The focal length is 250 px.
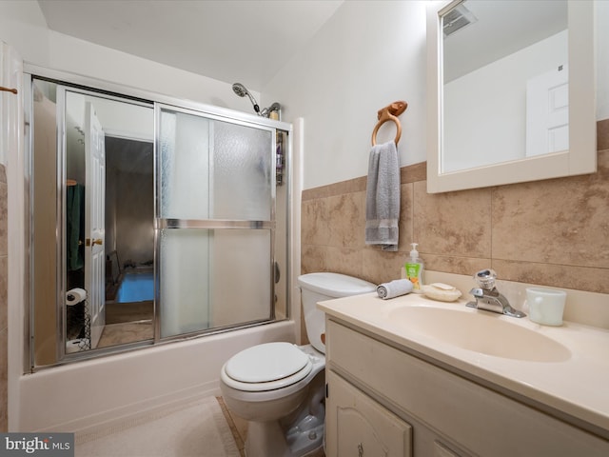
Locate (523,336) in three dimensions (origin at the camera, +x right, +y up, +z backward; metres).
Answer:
(0.56, -0.28, -0.65)

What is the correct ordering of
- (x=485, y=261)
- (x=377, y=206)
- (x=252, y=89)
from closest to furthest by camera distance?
1. (x=485, y=261)
2. (x=377, y=206)
3. (x=252, y=89)

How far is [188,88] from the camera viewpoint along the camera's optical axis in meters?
2.11

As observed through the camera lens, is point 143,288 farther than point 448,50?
Yes

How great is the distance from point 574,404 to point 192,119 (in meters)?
1.89

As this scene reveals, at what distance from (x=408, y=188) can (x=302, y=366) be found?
0.87 meters

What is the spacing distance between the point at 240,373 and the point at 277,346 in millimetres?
260

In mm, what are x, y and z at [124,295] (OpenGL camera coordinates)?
(-1806, -672, -2543)

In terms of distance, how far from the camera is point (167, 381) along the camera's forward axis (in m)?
1.45

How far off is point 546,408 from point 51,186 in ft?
6.40

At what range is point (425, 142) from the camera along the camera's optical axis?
102cm

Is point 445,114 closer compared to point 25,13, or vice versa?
point 445,114

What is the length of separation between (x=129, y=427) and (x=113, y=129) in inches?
73.5

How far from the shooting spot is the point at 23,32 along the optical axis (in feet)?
4.07

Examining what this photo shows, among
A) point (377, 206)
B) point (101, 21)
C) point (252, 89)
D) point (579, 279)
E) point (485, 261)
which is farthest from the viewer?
point (252, 89)

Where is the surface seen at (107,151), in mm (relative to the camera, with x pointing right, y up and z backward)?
(-1815, 704, -2334)

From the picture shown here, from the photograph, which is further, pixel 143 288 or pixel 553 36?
pixel 143 288

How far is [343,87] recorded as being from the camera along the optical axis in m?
1.45

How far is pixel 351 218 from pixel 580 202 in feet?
2.80

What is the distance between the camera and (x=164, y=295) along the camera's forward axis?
5.02 feet

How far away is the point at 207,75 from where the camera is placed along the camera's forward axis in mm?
2150

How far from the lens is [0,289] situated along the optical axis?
102cm

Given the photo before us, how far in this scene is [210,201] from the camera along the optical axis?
165 centimetres
